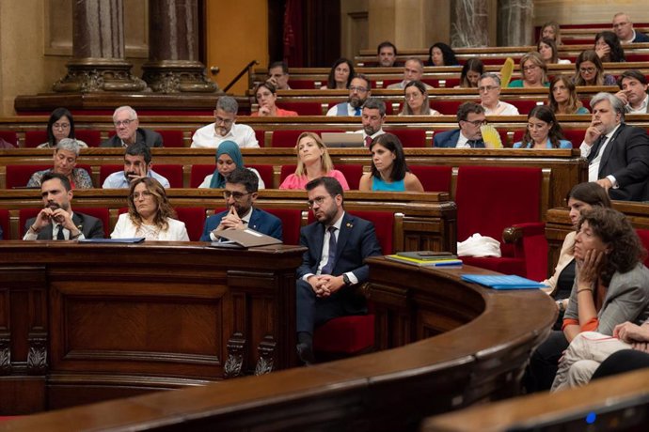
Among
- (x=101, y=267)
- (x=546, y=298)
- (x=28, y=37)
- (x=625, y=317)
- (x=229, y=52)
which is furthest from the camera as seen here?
(x=229, y=52)

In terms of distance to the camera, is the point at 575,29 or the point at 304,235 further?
the point at 575,29

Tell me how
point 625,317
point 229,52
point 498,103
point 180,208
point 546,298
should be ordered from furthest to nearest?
point 229,52 → point 498,103 → point 180,208 → point 625,317 → point 546,298

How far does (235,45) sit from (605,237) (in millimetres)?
16493

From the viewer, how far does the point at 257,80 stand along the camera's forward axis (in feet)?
56.1

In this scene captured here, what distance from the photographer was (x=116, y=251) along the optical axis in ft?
22.8

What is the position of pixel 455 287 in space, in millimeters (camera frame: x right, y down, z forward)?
(417, 229, 5266)

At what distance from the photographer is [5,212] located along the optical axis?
8.38 m

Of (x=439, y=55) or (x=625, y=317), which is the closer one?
(x=625, y=317)

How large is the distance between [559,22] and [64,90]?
490 inches

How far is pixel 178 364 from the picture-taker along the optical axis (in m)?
6.90

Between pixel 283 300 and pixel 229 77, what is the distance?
49.7ft

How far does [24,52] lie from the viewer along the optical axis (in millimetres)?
14330

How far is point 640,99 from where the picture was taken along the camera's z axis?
11.3 m

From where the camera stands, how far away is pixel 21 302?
275 inches

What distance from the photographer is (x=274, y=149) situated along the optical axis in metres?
9.88

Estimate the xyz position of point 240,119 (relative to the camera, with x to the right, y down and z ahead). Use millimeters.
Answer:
(-602, -689, 11855)

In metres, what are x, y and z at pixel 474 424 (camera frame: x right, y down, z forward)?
(0.18, 0.24, 1.94)

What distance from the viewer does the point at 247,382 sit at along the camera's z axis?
9.78 feet

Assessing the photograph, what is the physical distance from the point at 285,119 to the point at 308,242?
4125 millimetres

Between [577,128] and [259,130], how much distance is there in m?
2.44

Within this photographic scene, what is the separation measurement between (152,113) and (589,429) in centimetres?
1179

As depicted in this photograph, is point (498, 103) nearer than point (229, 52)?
Yes
